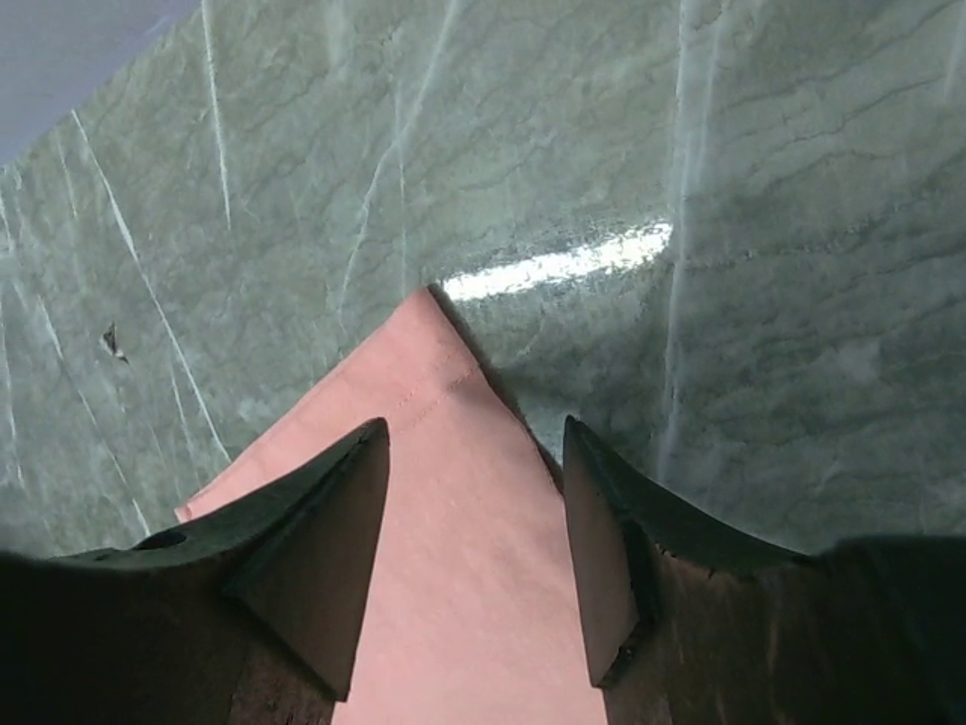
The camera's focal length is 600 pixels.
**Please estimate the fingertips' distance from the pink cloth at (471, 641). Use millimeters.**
86 mm.

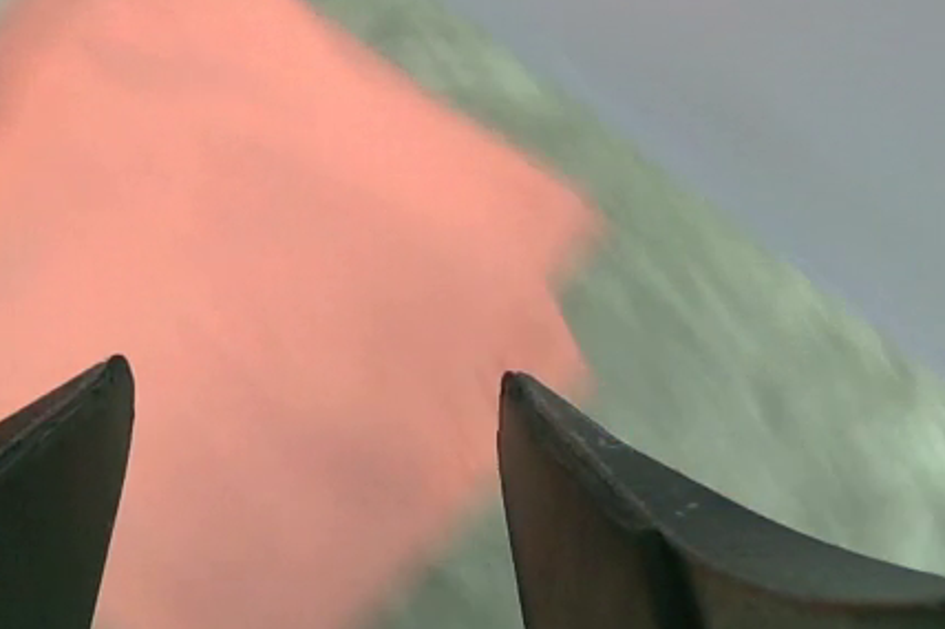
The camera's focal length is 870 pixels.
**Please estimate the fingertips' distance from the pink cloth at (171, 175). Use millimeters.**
201 mm.

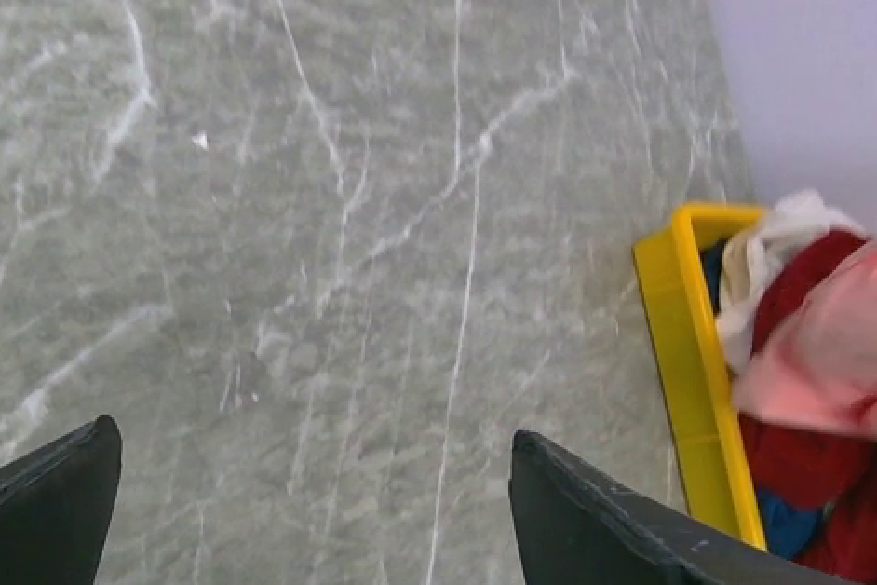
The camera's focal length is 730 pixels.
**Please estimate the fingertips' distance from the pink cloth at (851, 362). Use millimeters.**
444 mm.

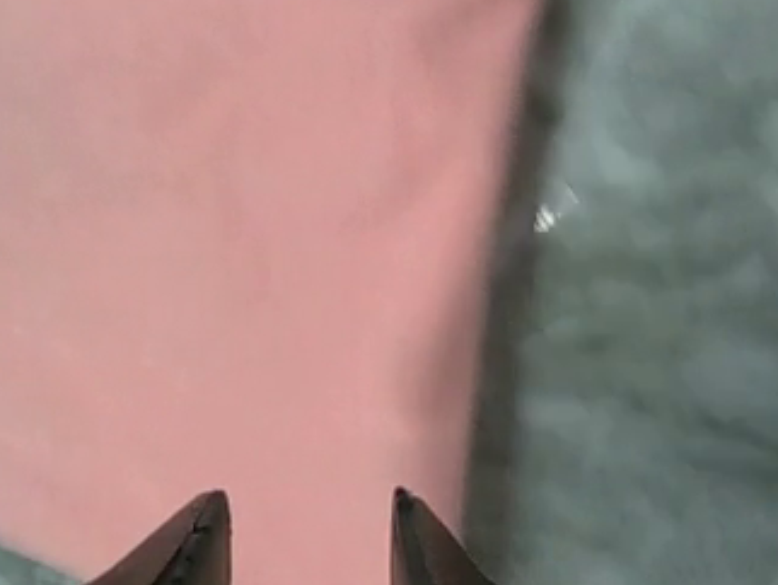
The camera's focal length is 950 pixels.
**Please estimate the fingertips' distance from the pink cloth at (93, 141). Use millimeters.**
97 mm.

